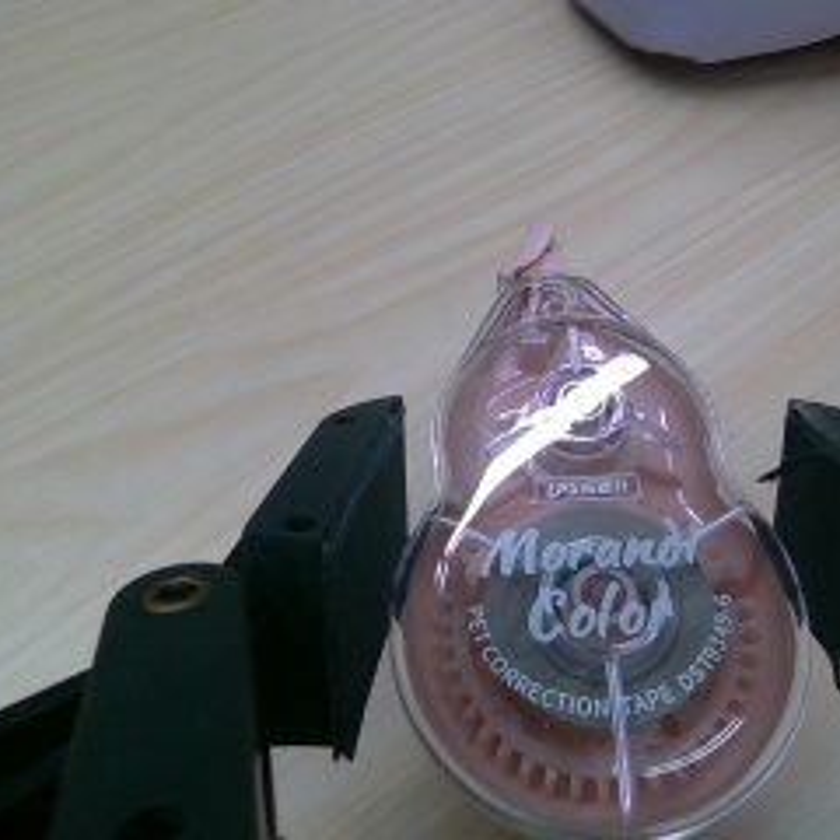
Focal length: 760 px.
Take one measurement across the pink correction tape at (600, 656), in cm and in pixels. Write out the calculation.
True span ~ 4.1 cm
Edge pixels: (394, 648), (722, 474)
Span in the image = sqrt((722 - 394)**2 + (648 - 474)**2) = 371 px
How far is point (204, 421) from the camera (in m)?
0.166
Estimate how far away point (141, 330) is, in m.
0.181
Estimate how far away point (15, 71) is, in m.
0.251
